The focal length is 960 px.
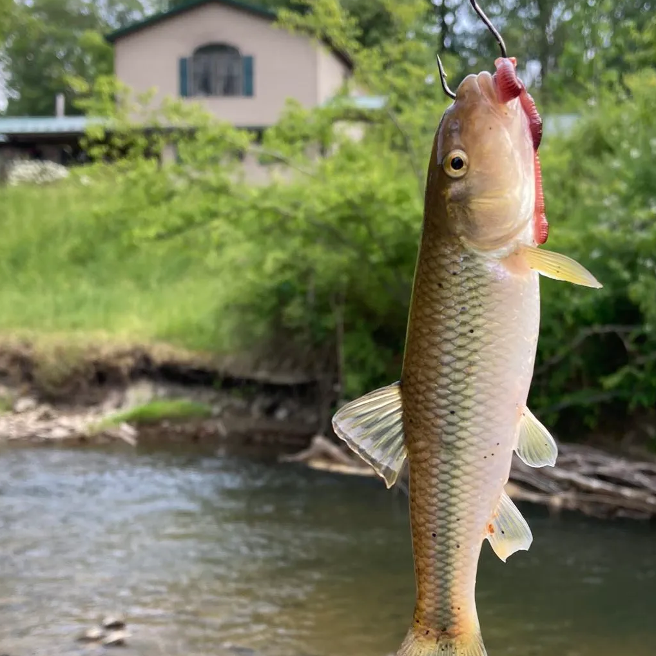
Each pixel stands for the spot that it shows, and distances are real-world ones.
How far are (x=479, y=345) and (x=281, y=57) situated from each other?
2841 centimetres

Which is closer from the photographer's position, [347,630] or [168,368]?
[347,630]

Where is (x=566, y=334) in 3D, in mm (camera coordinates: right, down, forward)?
(3351, 96, 13287)

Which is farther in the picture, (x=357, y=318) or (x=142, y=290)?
(x=142, y=290)

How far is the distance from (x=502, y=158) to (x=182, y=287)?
66.6 ft

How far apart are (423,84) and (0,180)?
2072 centimetres

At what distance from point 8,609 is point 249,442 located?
8236 millimetres

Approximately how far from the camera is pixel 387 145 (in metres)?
15.0

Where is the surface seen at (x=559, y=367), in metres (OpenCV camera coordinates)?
(3.32, 0.57, 13.59)

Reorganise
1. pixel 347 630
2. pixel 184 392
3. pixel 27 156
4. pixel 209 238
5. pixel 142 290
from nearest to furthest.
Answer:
pixel 347 630, pixel 209 238, pixel 184 392, pixel 142 290, pixel 27 156

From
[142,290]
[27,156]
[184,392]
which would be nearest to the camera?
[184,392]

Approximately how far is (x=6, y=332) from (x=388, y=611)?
13.2m

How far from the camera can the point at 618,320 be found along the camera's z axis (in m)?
13.1

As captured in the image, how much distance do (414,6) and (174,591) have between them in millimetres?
9216

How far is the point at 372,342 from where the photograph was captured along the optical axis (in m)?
15.6

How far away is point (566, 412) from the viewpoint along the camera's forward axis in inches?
550

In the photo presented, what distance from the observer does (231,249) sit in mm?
16094

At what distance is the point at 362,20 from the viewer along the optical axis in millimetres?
32185

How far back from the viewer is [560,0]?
122 feet

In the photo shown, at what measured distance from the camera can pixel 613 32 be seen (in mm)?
15779

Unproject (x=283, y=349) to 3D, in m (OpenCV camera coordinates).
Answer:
(-0.82, 0.39, 17.67)

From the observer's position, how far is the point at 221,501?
12547 mm

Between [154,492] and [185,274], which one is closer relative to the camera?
[154,492]
